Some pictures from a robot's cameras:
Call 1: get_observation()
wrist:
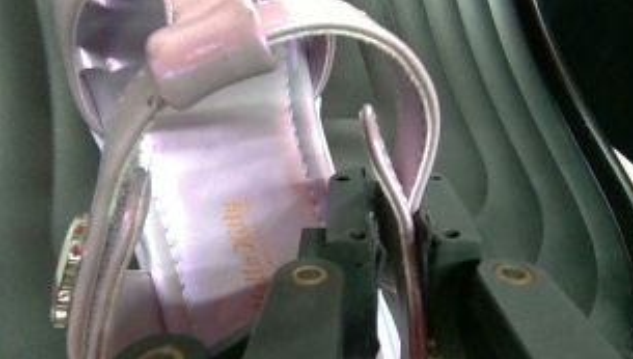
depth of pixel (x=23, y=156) around 13.4 cm
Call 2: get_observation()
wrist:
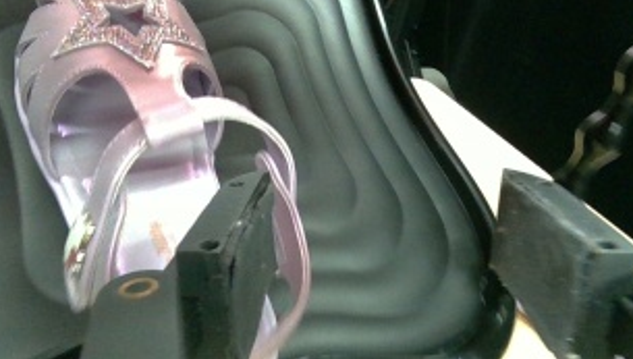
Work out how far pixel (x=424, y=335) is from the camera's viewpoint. around 20.3 cm
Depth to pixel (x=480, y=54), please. around 118.7 cm
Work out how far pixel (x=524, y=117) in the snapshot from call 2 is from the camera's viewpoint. around 109.4 cm
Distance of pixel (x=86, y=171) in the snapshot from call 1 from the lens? around 13.9 cm
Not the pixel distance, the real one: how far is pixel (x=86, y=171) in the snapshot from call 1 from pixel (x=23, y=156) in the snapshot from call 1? around 1.6 cm
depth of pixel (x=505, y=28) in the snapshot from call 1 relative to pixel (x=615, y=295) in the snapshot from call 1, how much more around 2.7 cm
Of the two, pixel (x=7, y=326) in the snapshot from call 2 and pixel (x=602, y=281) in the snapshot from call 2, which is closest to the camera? pixel (x=602, y=281) in the snapshot from call 2
